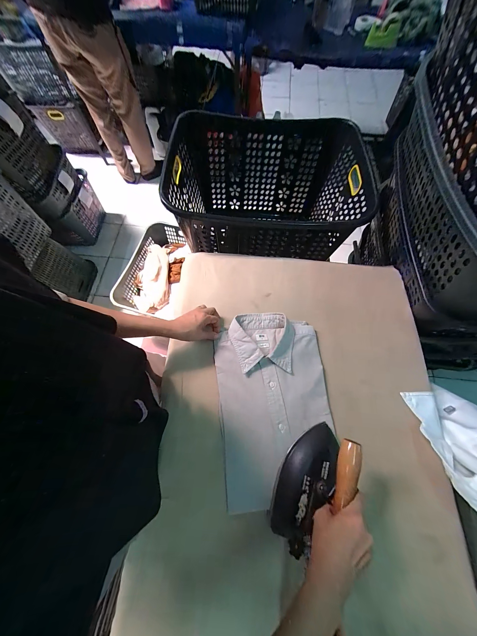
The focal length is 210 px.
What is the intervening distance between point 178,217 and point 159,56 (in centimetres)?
199.2

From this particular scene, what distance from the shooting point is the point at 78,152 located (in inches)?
78.27

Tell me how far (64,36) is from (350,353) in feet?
6.491

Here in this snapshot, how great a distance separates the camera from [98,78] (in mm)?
1268

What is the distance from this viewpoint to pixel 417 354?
50.0cm

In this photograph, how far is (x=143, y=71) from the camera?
1557 mm

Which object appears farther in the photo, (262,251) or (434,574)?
(262,251)

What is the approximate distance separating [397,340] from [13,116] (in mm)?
1845

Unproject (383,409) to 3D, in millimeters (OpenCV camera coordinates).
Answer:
(304, 192, 450)

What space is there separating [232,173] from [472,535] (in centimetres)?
112.8

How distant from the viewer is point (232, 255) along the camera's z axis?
1.927ft

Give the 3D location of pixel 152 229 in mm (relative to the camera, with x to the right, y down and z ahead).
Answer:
(-505, -518, 1259)

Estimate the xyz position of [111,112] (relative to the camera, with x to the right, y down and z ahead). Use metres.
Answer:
(-0.864, -1.399, 1.463)

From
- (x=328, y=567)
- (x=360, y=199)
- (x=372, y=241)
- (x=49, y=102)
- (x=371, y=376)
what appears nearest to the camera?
(x=328, y=567)

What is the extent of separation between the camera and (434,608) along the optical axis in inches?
13.91

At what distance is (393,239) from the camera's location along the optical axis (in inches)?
23.81

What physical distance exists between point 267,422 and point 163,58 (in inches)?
96.66

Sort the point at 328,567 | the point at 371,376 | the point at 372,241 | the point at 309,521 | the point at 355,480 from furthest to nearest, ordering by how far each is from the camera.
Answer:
the point at 372,241, the point at 371,376, the point at 309,521, the point at 355,480, the point at 328,567

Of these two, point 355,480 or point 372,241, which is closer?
point 355,480

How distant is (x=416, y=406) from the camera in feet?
1.493

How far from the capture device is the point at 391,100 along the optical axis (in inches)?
71.38

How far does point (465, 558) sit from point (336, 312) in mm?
488

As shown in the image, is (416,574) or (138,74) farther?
(138,74)
